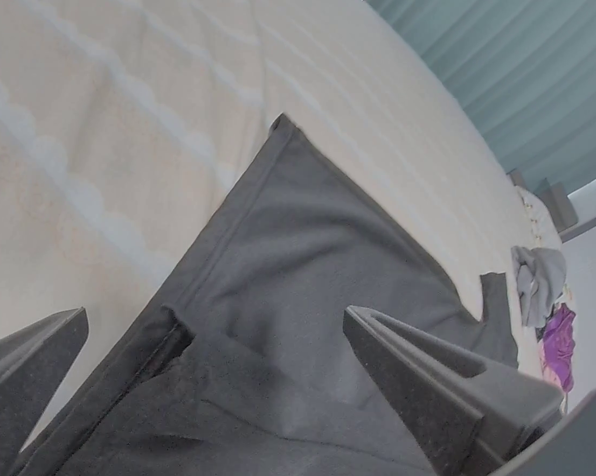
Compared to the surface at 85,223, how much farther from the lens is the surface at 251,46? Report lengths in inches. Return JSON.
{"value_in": 5.3}
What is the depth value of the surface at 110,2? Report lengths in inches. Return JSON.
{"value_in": 5.7}
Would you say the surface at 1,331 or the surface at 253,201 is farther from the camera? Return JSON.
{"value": "surface at 253,201"}
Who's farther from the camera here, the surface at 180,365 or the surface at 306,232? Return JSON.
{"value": "surface at 306,232"}
